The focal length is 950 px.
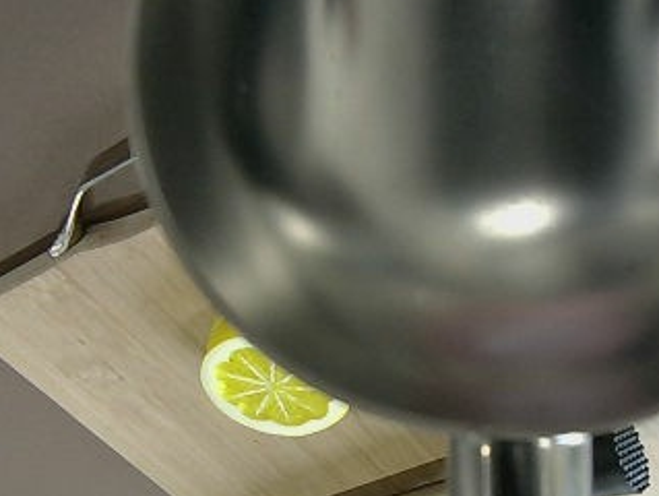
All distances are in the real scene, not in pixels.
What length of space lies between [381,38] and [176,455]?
0.375 m

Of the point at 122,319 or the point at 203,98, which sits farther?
the point at 122,319

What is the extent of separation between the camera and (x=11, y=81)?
1.155 feet

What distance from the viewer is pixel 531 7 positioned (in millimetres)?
94

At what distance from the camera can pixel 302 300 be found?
0.104 meters

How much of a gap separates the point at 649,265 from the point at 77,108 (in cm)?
28.9

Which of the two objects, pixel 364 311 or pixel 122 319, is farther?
pixel 122 319

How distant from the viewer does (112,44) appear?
0.334 metres

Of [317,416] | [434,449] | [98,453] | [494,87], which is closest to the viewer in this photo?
[494,87]

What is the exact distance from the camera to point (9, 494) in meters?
0.520

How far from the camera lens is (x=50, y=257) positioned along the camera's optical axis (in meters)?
0.386

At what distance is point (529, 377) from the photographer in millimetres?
100

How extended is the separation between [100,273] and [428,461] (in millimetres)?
161

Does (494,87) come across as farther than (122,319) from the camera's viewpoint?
No

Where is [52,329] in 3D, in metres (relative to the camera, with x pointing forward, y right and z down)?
(0.404, -0.113, 0.034)

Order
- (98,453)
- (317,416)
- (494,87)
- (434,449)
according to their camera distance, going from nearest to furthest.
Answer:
(494,87)
(317,416)
(434,449)
(98,453)

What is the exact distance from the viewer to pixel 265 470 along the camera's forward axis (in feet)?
1.445

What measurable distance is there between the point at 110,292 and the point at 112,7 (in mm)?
114

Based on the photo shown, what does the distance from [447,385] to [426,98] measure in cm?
3.1

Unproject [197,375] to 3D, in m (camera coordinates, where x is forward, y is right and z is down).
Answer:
(0.406, -0.055, 0.054)

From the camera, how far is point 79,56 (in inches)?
13.37

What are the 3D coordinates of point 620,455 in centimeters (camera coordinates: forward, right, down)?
(35.9, 11.3, 8.1)
